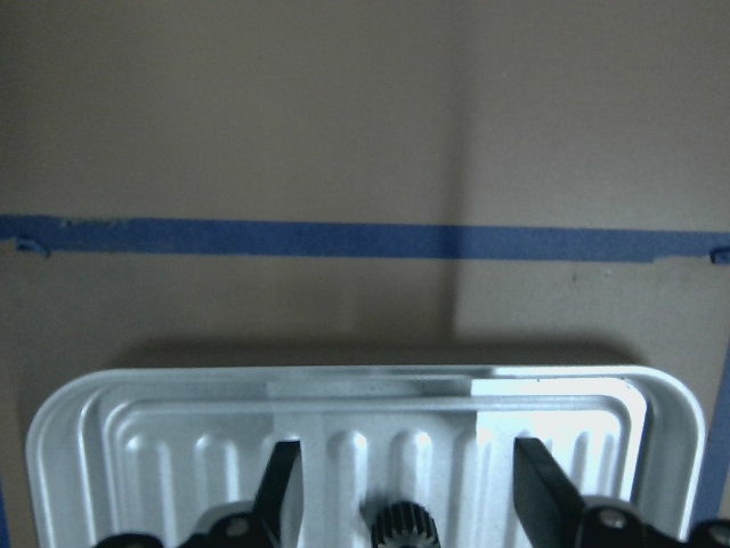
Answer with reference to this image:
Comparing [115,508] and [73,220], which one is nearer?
[73,220]

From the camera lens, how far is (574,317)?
16.3 cm

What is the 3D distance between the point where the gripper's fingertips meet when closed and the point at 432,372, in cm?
2.9

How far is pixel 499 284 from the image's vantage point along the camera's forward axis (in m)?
0.159

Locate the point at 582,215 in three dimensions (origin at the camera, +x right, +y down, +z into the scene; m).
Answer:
(0.062, -0.017, 0.153)

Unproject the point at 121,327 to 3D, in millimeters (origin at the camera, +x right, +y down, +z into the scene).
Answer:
(-71, 15, 153)

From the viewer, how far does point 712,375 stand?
0.553 ft

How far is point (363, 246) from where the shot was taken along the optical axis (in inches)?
6.05

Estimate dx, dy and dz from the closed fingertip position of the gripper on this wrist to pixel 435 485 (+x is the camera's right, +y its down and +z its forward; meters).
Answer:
(0.010, 0.011, 0.011)

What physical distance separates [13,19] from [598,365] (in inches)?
7.38

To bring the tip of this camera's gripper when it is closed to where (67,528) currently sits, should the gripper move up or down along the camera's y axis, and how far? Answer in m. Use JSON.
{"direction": "down", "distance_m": 0.022}

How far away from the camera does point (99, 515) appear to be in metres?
0.166

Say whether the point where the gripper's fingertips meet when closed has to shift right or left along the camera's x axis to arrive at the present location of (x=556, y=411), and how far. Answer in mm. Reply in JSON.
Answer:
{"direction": "right", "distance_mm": 47}

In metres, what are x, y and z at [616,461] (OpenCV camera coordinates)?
(0.081, 0.061, 0.171)

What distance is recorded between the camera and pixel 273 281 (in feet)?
0.504

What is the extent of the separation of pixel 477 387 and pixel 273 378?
0.205ft

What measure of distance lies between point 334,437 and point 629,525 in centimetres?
8.6

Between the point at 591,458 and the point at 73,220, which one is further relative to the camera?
the point at 591,458

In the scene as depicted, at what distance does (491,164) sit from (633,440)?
10.1 centimetres

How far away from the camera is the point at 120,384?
0.155 m

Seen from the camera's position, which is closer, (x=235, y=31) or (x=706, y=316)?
(x=235, y=31)

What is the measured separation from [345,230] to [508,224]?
4.7 cm

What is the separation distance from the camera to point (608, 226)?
155mm

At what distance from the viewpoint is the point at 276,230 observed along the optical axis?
0.489ft
